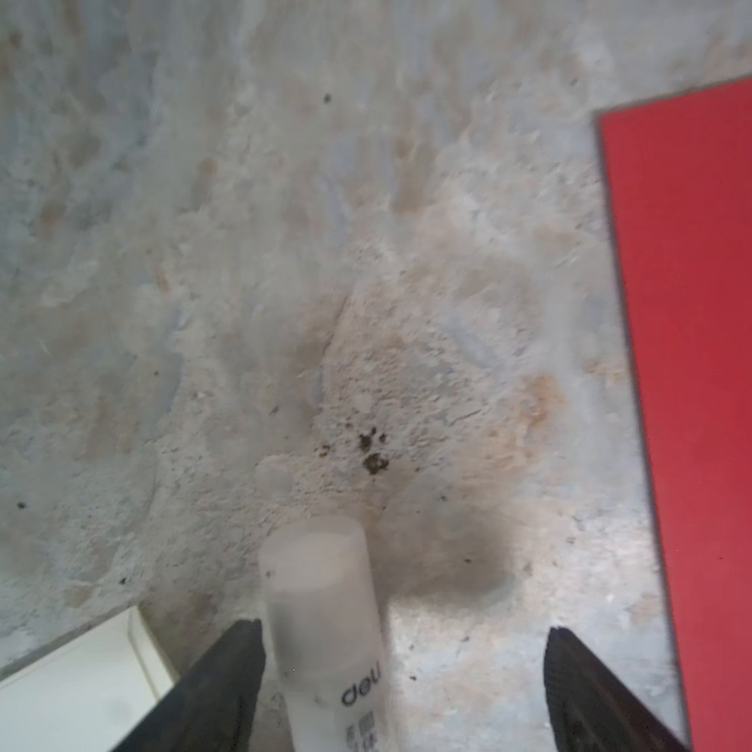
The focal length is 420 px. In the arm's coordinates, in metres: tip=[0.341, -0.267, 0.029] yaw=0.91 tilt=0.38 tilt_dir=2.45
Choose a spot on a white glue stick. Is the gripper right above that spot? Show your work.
White glue stick: pixel (328, 706)
Going straight down, the gripper lands at: (396, 591)
Error right in the image ≈ -0.015 m
Error up in the image ≈ -0.012 m
Image right, in the arm's axes = (cos(yaw), sin(yaw)) = (cos(0.91), sin(0.91)) = (0.614, 0.790)
Image up, in the arm's axes = (-sin(yaw), cos(yaw)) = (-0.790, 0.614)
Move = error right × image right + error up × image up = -0.015 × (0.614, 0.790) + (-0.012) × (-0.790, 0.614) = (0.000, -0.019) m
Goal = tip + move = (0.341, -0.267) + (0.000, -0.019) = (0.341, -0.286) m
Length of the move = √(0.000² + (-0.019)²) = 0.019 m
Lined up (within 0.02 m)? 0.019 < 0.02, so yes
